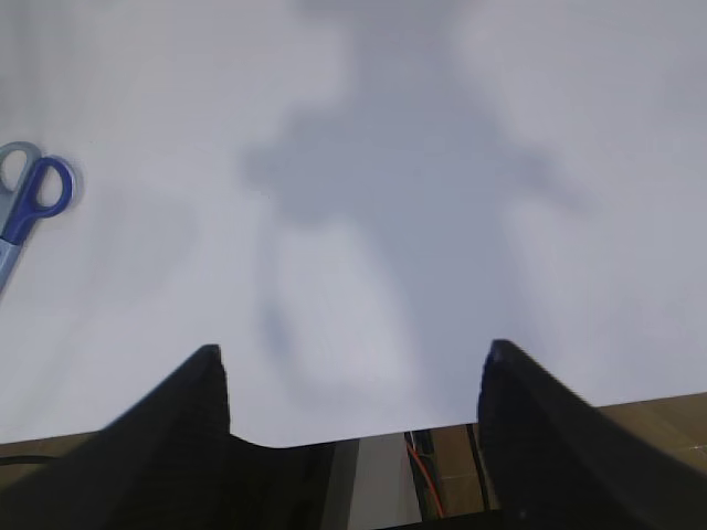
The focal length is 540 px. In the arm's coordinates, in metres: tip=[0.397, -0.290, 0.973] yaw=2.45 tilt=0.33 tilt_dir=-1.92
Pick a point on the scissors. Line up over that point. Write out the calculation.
Scissors: pixel (20, 209)
Where the gripper would land: (380, 250)
Gap right in the image ≈ -0.207 m
Gap up in the image ≈ 0.022 m
Image right, in the arm's axes = (cos(yaw), sin(yaw)) = (cos(2.45), sin(2.45)) = (-0.770, 0.638)
Image up, in the arm's axes = (-sin(yaw), cos(yaw)) = (-0.638, -0.770)
Move = gap right * image right + gap up * image up = -0.207 * (-0.770, 0.638) + 0.022 * (-0.638, -0.770) = (0.145, -0.149) m
Target = tip + move = (0.397, -0.290) + (0.145, -0.149) = (0.542, -0.439) m
Length of the move = sqrt(0.145^2 + (-0.149)^2) = 0.208 m
Already lined up (within 0.02 m)? 0.208 >= 0.02, so no
